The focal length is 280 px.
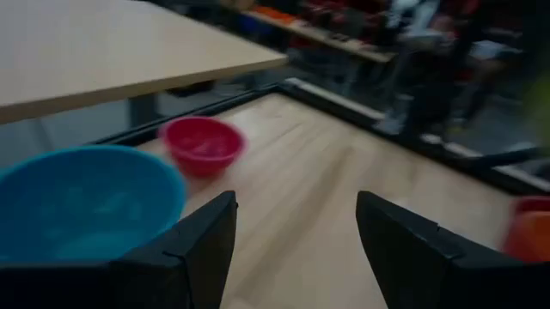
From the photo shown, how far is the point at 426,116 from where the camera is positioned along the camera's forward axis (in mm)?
616

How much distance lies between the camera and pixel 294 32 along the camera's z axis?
293.0 centimetres

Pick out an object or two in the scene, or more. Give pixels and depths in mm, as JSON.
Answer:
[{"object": "pink bowl", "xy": [202, 143], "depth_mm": 434}, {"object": "blue bowl", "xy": [82, 202], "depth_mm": 291}]

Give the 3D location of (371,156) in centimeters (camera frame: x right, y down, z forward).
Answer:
(20.0, -0.1, 58.9)

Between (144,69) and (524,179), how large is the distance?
0.86 m

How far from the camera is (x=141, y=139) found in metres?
0.42

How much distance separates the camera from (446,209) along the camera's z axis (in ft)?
1.59

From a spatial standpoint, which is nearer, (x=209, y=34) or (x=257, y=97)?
(x=257, y=97)

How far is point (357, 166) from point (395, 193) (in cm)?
8.4

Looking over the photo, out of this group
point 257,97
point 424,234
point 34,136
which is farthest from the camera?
point 257,97

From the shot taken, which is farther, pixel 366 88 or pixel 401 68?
pixel 366 88

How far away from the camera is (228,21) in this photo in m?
3.49

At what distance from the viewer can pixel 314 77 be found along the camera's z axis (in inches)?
139.12

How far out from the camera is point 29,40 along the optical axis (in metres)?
0.56

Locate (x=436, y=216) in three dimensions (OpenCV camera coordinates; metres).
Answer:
(0.265, 0.100, 0.460)

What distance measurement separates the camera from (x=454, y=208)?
0.50 metres

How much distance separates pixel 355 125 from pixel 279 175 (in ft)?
1.13

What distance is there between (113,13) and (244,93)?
0.62 metres
